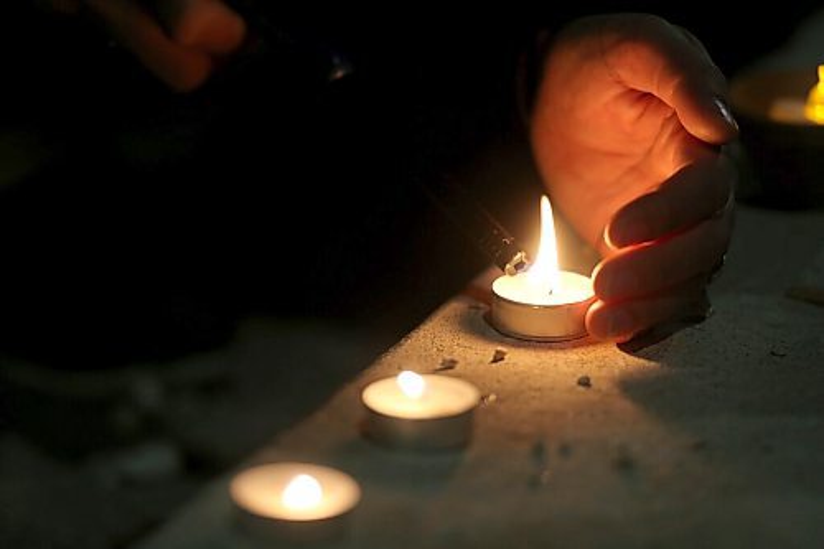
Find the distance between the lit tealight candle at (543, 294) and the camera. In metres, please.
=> I'd estimate 0.714 m.
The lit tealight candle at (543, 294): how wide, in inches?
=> 1.4 in
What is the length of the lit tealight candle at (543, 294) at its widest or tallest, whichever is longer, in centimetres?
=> About 5.2 cm.
